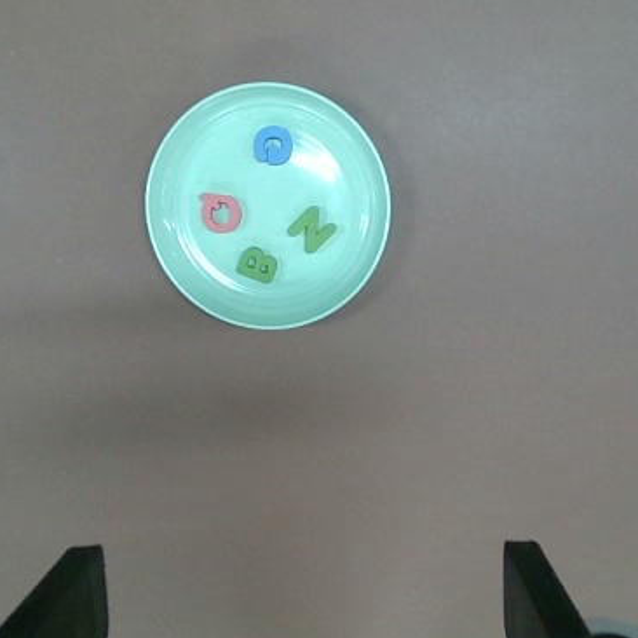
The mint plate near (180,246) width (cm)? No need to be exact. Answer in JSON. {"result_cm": 20}
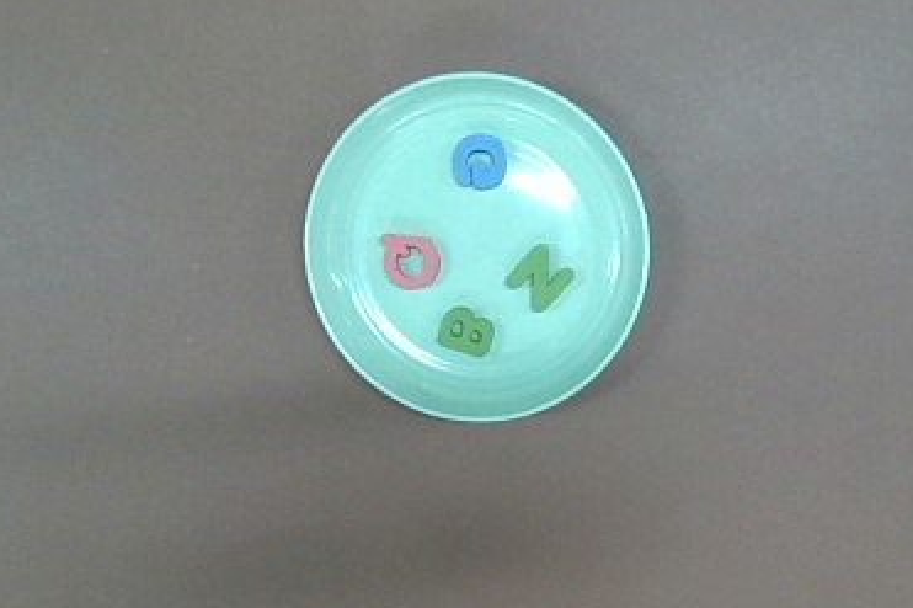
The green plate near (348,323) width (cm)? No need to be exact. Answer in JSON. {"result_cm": 20}
